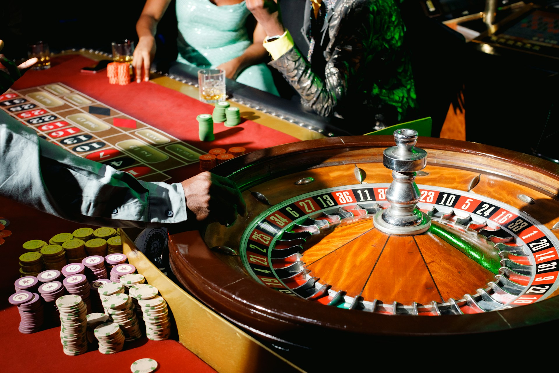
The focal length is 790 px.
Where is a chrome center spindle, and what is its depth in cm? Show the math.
Location: (403, 186)
Edge pixels: (401, 235), (406, 128)
Apparent size = sqrt((406 - 401)**2 + (235 - 128)**2) = 107 px
True size ~ 17.1 cm
Depth = focal length * true size / apparent size = 790 * 17.1 / 107 = 126.3 cm
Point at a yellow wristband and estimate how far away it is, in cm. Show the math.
Location: (279, 45)
Edge pixels: (268, 52), (292, 37)
Apparent size = sqrt((292 - 268)**2 + (52 - 37)**2) = 28 px
True size ~ 7.1 cm
Depth = focal length * true size / apparent size = 790 * 7.1 / 28 = 200.3 cm
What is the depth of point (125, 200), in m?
1.17
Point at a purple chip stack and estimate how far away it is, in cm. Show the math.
Location: (28, 311)
Edge pixels: (22, 290), (35, 331)
Apparent size = sqrt((35 - 22)**2 + (331 - 290)**2) = 43 px
True size ~ 6.2 cm
Depth = focal length * true size / apparent size = 790 * 6.2 / 43 = 113.9 cm
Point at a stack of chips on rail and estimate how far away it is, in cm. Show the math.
Location: (72, 324)
Edge pixels: (70, 295), (75, 354)
Apparent size = sqrt((75 - 70)**2 + (354 - 295)**2) = 59 px
True size ~ 8.4 cm
Depth = focal length * true size / apparent size = 790 * 8.4 / 59 = 112.5 cm
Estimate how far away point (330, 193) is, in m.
1.45
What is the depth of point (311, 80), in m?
2.04
